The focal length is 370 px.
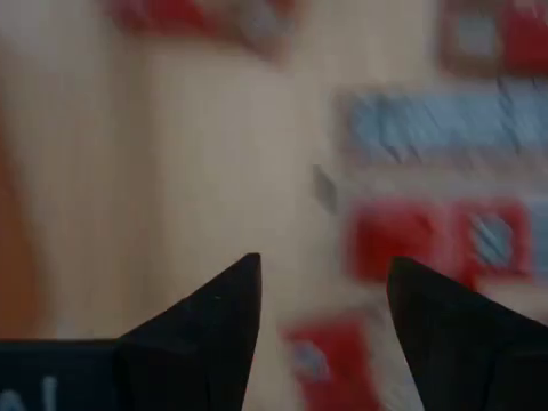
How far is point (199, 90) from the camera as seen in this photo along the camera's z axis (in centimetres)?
23.4

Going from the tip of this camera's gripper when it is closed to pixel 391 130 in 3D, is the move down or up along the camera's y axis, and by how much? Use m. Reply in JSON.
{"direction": "up", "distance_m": 0.063}

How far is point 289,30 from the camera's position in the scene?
0.233m

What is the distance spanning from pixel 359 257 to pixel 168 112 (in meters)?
0.146

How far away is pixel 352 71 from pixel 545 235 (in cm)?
14.3

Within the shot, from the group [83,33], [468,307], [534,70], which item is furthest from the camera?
[83,33]

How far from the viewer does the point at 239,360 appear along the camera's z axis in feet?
0.256

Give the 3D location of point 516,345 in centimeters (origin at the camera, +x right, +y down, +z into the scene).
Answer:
(3.8, 2.2, 5.5)

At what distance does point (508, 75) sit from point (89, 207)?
0.857ft

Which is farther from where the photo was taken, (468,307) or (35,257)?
(35,257)

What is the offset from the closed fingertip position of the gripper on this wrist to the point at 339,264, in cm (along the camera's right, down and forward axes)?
(2.1, 1.4, 10.1)

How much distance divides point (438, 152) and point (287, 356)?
5.68 inches

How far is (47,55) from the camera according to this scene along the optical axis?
25.0 centimetres

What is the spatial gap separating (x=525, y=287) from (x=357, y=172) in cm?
11.0

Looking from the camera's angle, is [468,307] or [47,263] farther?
[47,263]

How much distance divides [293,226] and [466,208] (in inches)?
3.81

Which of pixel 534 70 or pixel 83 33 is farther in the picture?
pixel 83 33

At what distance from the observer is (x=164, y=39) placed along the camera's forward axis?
0.242 m

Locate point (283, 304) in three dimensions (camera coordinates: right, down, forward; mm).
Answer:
(6, 57, 212)

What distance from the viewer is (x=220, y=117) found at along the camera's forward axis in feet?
0.753

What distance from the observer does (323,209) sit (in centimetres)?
21.3

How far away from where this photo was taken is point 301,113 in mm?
223

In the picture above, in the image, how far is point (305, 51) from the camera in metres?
0.229

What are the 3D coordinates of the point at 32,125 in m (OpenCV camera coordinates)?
(-0.153, -0.051, 0.244)

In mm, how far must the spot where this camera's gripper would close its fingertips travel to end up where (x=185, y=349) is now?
61

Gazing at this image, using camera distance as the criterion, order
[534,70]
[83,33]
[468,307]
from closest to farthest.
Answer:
[468,307]
[534,70]
[83,33]

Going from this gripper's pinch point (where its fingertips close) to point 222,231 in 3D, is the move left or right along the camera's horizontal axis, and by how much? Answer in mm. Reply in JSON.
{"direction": "left", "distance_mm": 47}
